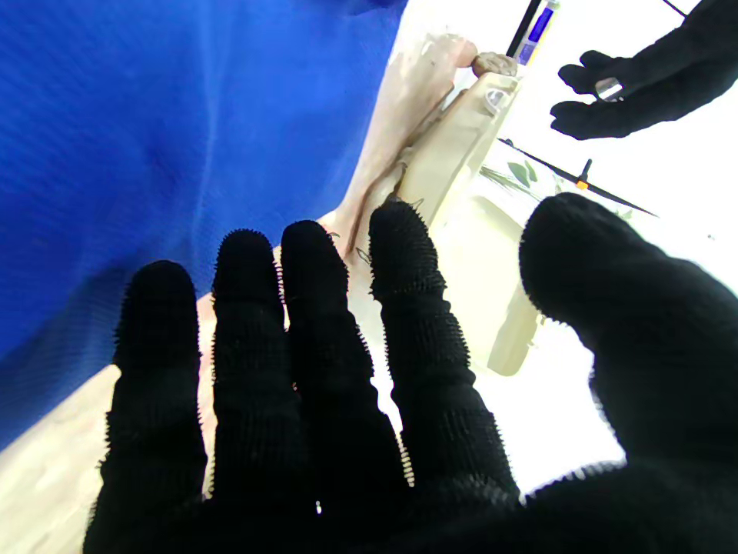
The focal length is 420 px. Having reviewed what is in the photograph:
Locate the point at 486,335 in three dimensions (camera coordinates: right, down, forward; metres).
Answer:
(0.180, 0.091, 0.666)

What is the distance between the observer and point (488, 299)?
0.713m

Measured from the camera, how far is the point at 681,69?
30.4 centimetres

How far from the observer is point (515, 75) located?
532 mm

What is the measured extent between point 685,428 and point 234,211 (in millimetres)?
151

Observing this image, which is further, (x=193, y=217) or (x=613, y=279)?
(x=193, y=217)

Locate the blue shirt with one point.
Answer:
[79,154]

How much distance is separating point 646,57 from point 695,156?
3.322 ft

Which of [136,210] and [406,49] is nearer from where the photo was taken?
[136,210]

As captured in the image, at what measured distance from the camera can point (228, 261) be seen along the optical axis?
105mm

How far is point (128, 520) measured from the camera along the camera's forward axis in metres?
0.073

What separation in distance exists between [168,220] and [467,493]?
10.9cm

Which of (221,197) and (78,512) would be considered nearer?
(221,197)

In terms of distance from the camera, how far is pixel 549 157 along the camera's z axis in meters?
1.234

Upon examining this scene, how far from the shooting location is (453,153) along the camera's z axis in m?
0.421

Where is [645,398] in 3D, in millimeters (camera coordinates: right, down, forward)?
(40, 18, 63)

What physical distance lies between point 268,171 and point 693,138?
4.156ft

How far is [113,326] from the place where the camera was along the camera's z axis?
0.123 metres
